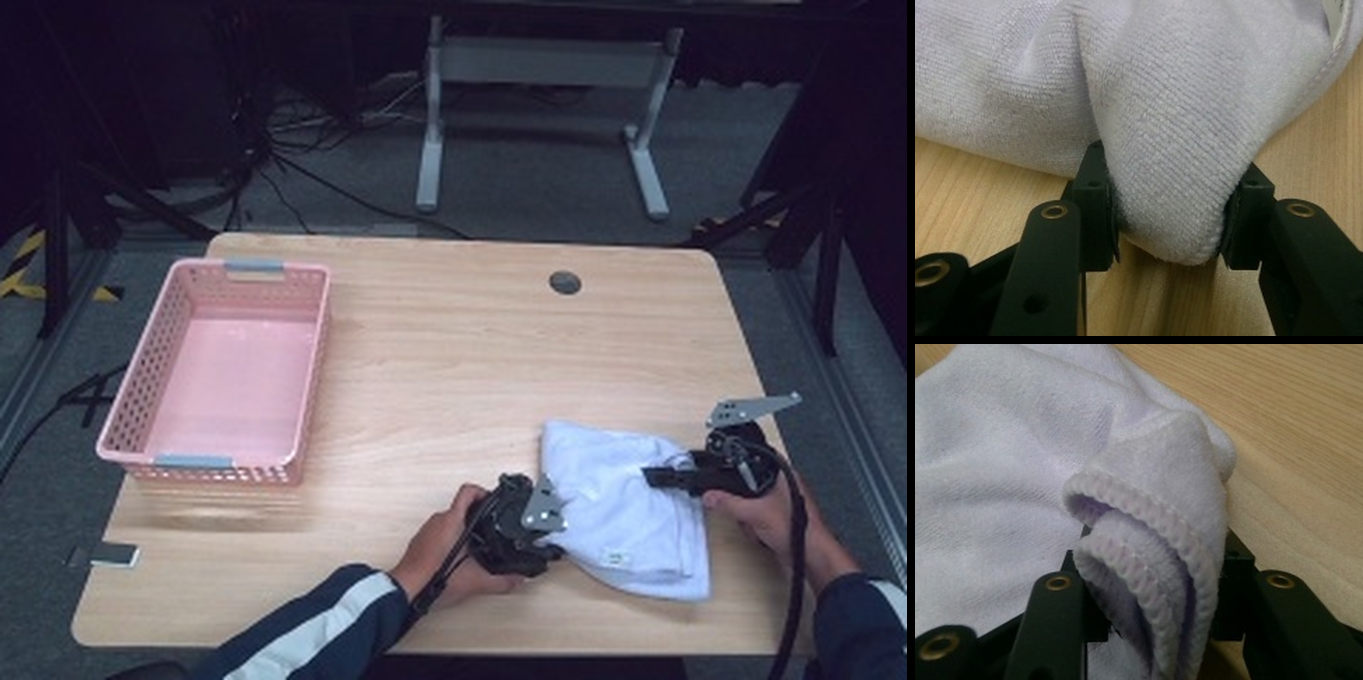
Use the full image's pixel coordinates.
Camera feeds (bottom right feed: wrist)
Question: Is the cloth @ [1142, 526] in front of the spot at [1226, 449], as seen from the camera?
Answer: Yes

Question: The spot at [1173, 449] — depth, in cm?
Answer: The camera is 8.0 centimetres from the spot at [1173, 449].

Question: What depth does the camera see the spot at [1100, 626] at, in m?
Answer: Around 0.075 metres.

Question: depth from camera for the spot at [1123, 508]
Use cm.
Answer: It's roughly 6.8 centimetres from the lens.

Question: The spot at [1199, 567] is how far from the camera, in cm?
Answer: 6.5 centimetres, roughly.

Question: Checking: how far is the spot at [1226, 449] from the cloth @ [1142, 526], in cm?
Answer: That's roughly 7.5 centimetres.

